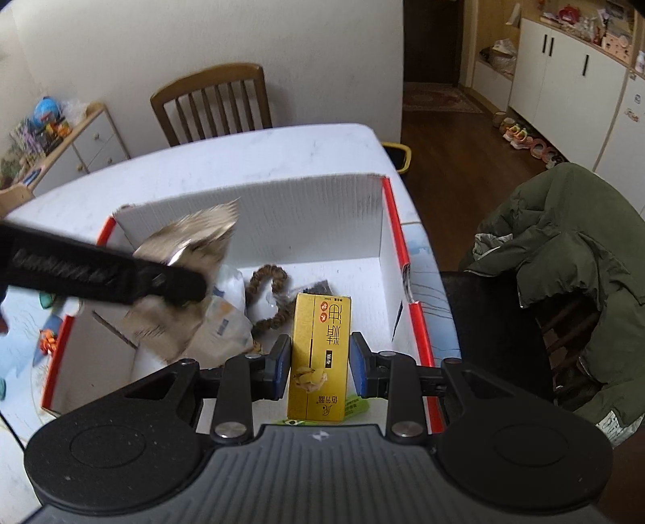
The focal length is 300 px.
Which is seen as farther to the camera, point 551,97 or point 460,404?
point 551,97

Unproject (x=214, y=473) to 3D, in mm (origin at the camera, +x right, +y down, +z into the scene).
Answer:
(-19, 36, 42)

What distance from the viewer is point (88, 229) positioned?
420mm

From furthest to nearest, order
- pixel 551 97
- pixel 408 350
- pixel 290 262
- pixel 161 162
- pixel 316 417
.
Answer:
pixel 551 97 > pixel 161 162 > pixel 290 262 > pixel 408 350 > pixel 316 417

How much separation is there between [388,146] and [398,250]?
1.215 m

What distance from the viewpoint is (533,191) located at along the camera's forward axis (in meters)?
0.473

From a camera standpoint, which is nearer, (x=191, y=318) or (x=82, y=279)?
(x=82, y=279)

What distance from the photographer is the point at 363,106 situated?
1.125 metres

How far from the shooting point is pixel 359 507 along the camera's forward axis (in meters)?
0.037

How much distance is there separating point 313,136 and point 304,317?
0.429 meters

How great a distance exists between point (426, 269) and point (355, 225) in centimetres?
8.8

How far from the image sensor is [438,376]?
8.6 cm

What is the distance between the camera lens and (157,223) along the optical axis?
26.8cm

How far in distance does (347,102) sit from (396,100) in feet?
0.694

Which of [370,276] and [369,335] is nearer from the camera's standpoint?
[369,335]

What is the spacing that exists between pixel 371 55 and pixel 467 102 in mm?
1730

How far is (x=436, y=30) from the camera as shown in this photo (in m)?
1.879

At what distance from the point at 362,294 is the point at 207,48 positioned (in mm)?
1113

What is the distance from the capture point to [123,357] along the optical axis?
0.250 metres

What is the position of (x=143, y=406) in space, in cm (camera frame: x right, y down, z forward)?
(-4.2, 3.3, 5.7)

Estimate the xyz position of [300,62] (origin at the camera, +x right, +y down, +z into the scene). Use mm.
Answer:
(-73, -786, 950)

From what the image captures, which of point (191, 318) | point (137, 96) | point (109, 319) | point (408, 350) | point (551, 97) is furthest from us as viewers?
point (551, 97)

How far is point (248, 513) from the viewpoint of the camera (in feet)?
0.113
